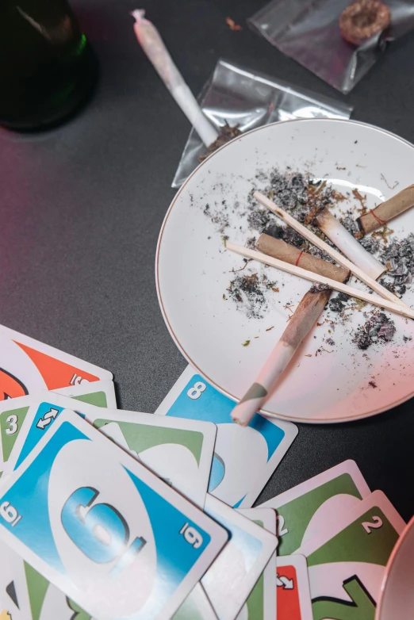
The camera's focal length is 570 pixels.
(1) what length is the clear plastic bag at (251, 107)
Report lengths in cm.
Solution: 8.5
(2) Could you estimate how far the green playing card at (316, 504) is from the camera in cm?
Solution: 25.6
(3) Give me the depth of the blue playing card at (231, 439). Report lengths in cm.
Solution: 26.5
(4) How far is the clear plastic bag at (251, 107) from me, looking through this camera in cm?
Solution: 30.3
